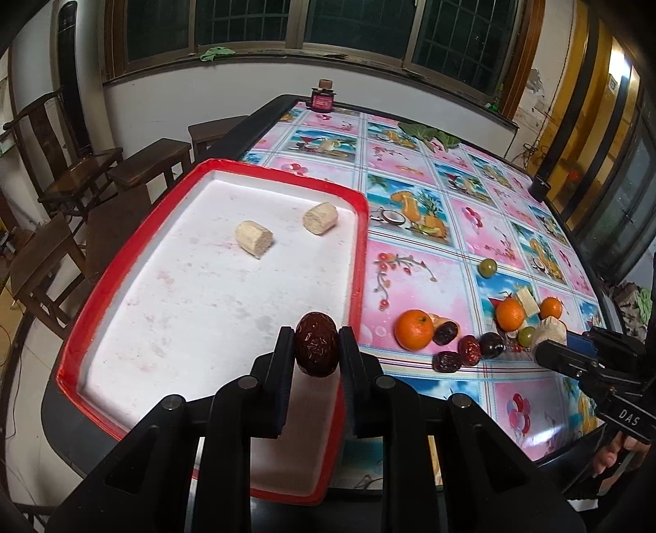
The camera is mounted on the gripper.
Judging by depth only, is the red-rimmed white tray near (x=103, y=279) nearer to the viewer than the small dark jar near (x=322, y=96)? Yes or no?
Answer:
Yes.
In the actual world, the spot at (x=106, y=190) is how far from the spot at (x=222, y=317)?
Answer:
1462mm.
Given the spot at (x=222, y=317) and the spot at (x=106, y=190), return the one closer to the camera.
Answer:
The spot at (x=222, y=317).
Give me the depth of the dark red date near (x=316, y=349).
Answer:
108mm.
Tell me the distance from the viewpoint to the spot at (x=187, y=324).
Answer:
177mm.
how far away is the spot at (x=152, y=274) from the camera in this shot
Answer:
198mm.
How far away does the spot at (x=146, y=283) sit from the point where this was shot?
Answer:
191mm.
